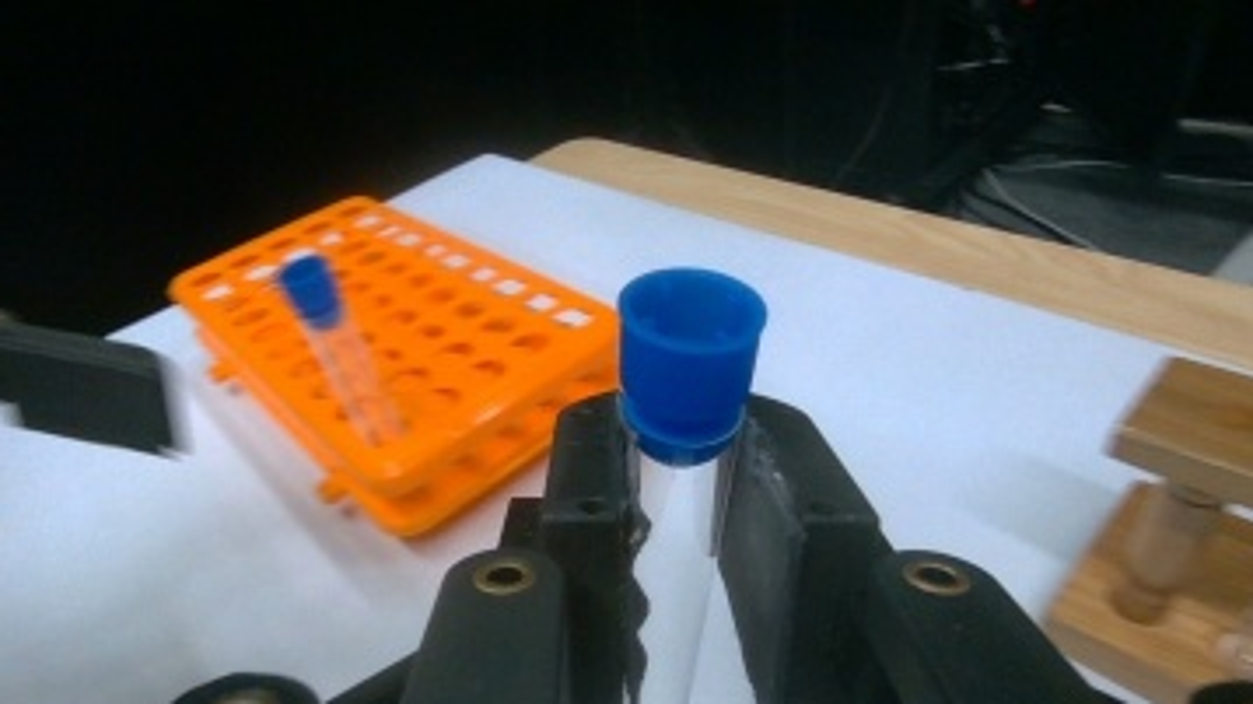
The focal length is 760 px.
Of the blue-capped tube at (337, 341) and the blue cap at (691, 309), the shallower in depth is the blue cap.
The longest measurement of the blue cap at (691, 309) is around 2 cm.
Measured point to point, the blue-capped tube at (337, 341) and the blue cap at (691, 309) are 19 cm apart.
